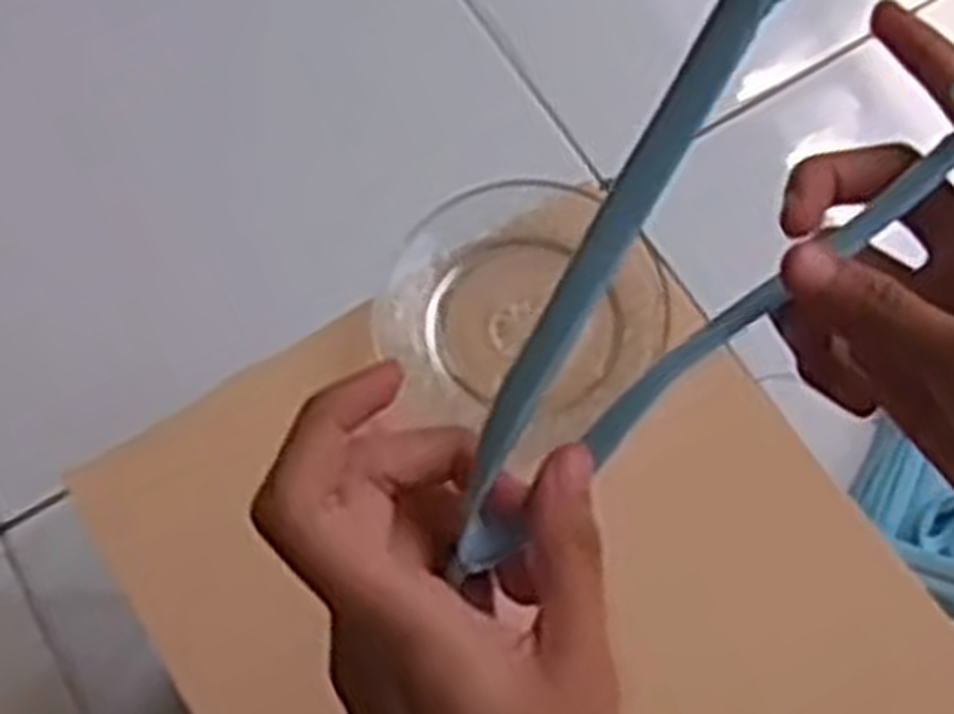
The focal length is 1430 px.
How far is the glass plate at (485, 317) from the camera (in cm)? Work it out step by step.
Opposite edges: (597, 209), (394, 413)
Actual size ≈ 11.6 cm
Size in the image = sqrt((597 - 394)^2 + (413 - 209)^2) = 288 px
Depth = focal length * actual size / size in the image = 1430 * 11.6 / 288 = 57.6 cm
